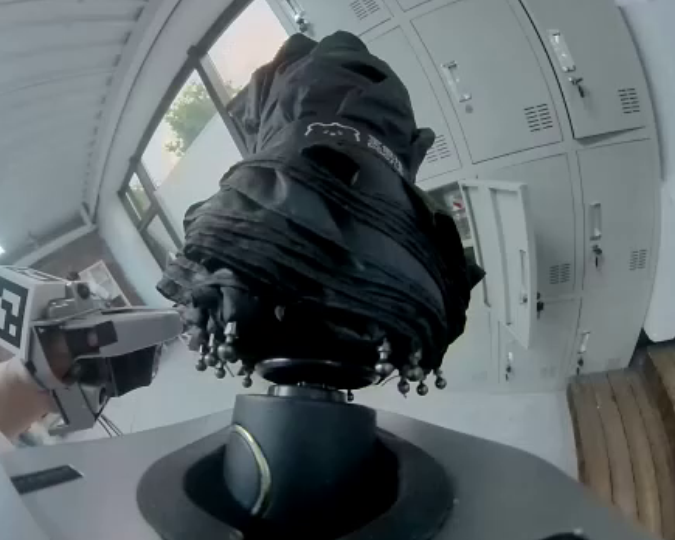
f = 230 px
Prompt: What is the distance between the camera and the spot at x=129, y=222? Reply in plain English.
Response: I'd estimate 2.735 m.

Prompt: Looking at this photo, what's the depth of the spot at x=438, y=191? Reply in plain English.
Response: The depth is 0.740 m.

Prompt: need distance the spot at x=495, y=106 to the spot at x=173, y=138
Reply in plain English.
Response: Best guess: 2.610 m.

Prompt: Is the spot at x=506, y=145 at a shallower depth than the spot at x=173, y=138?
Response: yes

